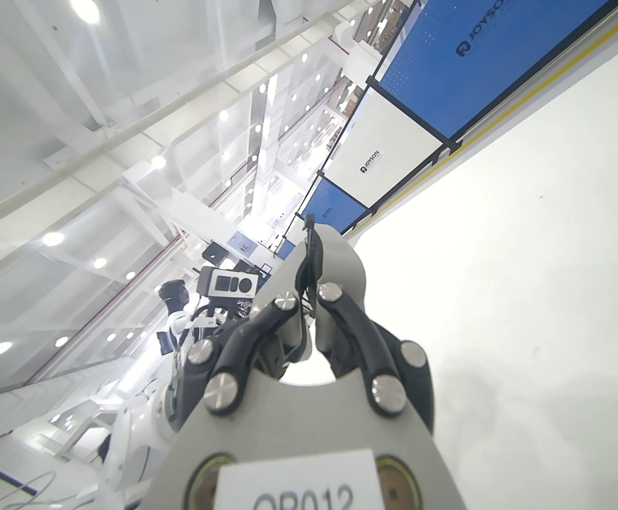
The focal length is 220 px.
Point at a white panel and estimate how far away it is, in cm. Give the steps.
Position in the image: (386, 155)
Edge pixels: (346, 192), (406, 115)
Size in pixels = √((406 - 346)² + (192 - 115)²) = 98 px
Actual size ≈ 125.8 cm
Distance from the camera = focal length · actual size / size in pixels = 220 · 125.8 / 98 = 282.4 cm
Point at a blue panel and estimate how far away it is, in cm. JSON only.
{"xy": [484, 63], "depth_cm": 168.9}
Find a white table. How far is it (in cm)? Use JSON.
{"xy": [506, 289], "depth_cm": 21.6}
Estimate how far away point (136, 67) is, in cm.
485.7
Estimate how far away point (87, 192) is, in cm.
445.5
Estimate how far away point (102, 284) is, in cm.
629.5
